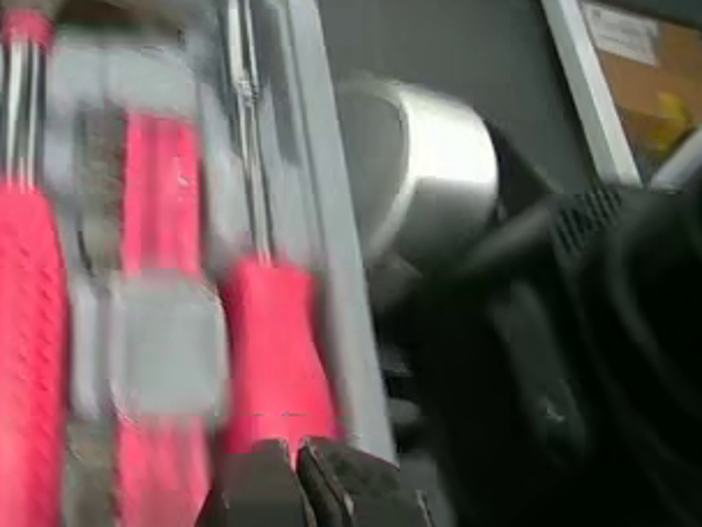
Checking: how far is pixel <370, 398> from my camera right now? 0.164 meters
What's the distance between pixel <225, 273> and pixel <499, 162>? 0.193 meters
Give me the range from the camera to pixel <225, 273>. 0.173 meters
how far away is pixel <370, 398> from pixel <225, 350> 0.028 meters
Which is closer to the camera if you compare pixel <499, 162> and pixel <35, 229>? pixel <35, 229>
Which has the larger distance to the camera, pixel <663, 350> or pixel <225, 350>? pixel <663, 350>
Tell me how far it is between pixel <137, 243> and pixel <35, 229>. 0.019 meters
